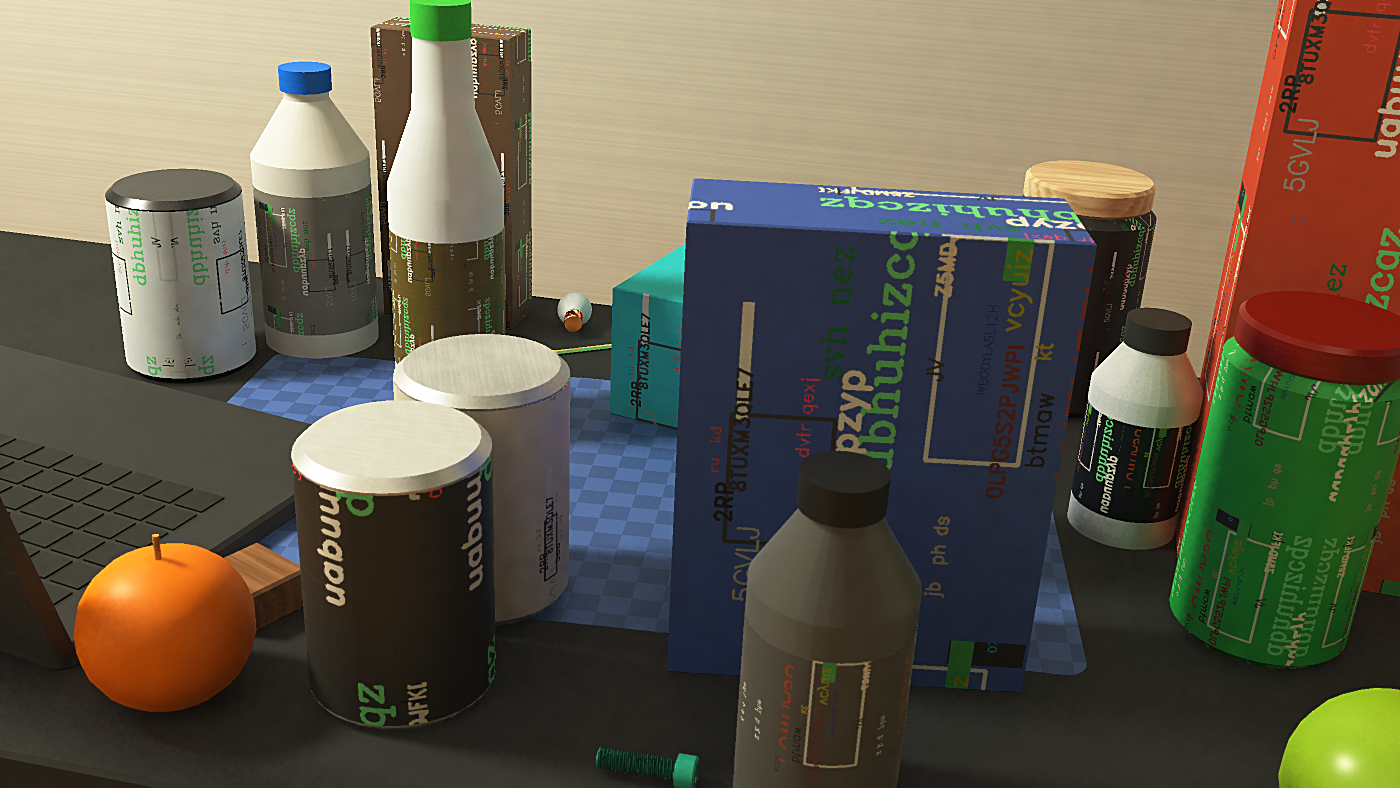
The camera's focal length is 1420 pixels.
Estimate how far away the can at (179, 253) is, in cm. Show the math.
True span ≈ 12.4 cm
Opposite edges: (171, 169), (192, 382)
Span in the image = √((192 − 171)² + (382 − 169)²) = 214 px
Depth = focal length × true span ÷ span in the image = 1420 × 12.4 ÷ 214 = 82.3 cm
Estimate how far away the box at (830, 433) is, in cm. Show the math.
True span ≈ 14.7 cm
Opposite edges: (678, 425), (1062, 446)
Span in the image = √((1062 − 678)² + (446 − 425)²) = 385 px
Depth = focal length × true span ÷ span in the image = 1420 × 14.7 ÷ 385 = 54.2 cm
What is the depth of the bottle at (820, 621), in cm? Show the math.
True span ≈ 5.7 cm
Opposite edges: (744, 616), (916, 628)
Span in the image = √((916 − 744)² + (628 − 616)²) = 172 px
Depth = focal length × true span ÷ span in the image = 1420 × 5.7 ÷ 172 = 47.1 cm
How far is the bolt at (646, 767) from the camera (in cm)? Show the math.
True span ≈ 3.9 cm
Opposite edges: (596, 764), (698, 772)
Span in the image = √((698 − 596)² + (772 − 764)²) = 102 px
Depth = focal length × true span ÷ span in the image = 1420 × 3.9 ÷ 102 = 54.3 cm
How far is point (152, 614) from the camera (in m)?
0.52
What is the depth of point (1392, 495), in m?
0.66
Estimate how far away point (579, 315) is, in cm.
91.6
